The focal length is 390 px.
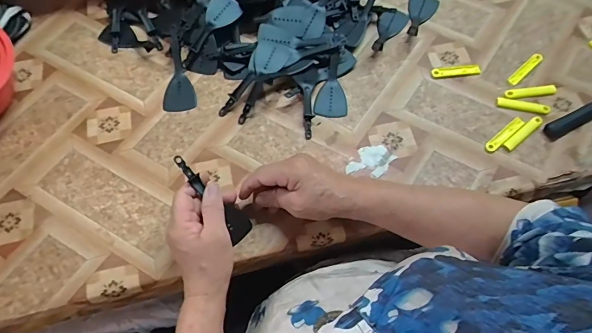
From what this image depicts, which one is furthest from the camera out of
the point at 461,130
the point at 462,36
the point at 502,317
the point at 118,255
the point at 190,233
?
the point at 462,36

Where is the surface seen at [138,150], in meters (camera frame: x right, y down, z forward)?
(-0.222, -0.023, 0.546)

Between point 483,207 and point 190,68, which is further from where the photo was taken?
point 190,68

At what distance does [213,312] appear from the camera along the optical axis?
412 mm

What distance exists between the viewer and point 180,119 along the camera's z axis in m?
0.57

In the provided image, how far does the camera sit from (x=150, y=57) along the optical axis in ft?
2.01

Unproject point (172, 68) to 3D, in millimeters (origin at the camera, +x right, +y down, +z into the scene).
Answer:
(-192, -153, 601)

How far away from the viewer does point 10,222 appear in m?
0.51

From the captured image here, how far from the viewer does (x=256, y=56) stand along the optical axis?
0.57 m

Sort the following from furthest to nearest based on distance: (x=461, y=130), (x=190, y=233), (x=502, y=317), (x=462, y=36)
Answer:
(x=462, y=36) > (x=461, y=130) > (x=190, y=233) > (x=502, y=317)

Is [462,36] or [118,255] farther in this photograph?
[462,36]

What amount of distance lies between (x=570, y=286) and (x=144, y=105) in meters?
0.54

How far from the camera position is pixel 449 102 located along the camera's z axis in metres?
0.57

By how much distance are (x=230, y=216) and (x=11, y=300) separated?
0.28 metres

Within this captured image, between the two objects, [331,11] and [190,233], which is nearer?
[190,233]

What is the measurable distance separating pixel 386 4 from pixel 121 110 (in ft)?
1.50

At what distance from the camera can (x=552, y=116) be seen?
21.97 inches

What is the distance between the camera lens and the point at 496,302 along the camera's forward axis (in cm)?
27.1

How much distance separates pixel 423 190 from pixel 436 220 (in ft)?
0.12

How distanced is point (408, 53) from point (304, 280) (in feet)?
1.27

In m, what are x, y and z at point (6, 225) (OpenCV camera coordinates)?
(-0.376, 0.077, 0.505)

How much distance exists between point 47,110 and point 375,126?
482 mm

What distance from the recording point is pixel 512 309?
0.26 metres
